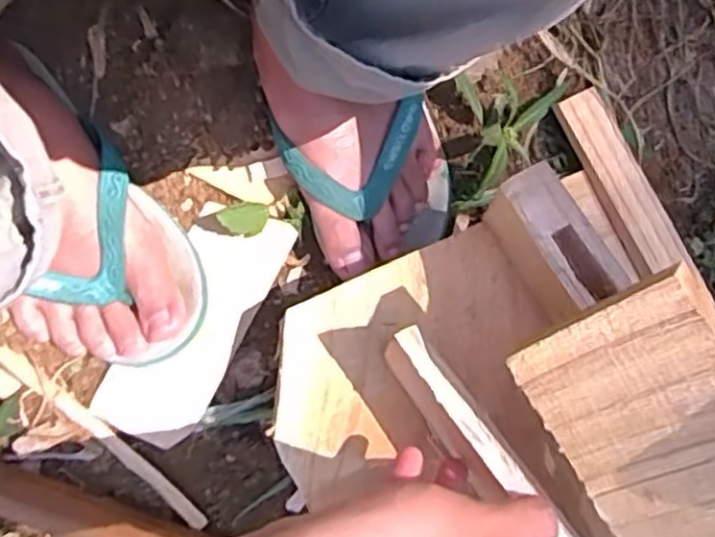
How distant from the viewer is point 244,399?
49.7cm

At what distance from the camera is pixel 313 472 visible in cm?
40.7

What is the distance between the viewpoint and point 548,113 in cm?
52.6

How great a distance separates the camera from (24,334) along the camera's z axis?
0.502 m

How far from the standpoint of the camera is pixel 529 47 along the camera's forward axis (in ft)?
1.755

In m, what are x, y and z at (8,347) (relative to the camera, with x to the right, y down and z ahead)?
(-0.227, 0.049, 0.505)

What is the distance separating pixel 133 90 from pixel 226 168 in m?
0.086

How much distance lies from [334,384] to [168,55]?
0.873 feet

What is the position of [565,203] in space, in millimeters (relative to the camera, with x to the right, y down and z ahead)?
(110, -35, 383)

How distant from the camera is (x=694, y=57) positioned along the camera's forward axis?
0.526 m

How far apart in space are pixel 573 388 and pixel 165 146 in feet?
1.138

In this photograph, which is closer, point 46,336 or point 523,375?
point 523,375

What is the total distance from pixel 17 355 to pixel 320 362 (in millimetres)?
217

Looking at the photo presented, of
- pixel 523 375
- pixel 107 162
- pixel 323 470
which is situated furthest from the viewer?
pixel 107 162

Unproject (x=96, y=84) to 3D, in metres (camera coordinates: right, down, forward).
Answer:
(-0.186, -0.134, 0.531)

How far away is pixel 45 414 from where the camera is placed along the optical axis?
0.488m

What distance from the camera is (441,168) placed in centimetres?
51.3

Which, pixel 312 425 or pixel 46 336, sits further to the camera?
pixel 46 336

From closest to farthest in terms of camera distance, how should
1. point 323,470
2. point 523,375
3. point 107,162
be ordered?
point 523,375, point 323,470, point 107,162

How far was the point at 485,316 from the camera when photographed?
0.428 metres

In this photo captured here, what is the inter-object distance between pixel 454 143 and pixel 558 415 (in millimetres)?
263

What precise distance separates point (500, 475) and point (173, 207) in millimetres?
301
